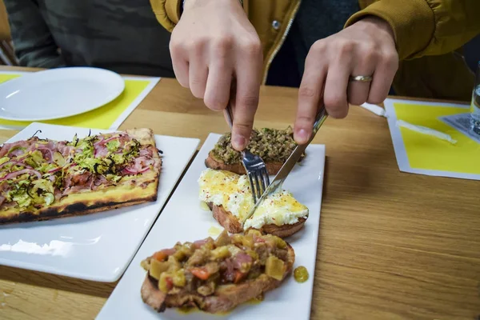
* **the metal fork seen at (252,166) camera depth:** 0.509 metres
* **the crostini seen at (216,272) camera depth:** 0.399 metres
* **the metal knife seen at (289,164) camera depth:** 0.494 metres
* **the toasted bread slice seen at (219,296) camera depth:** 0.393 metres
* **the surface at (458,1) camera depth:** 0.573 metres
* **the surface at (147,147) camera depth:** 0.563 metres
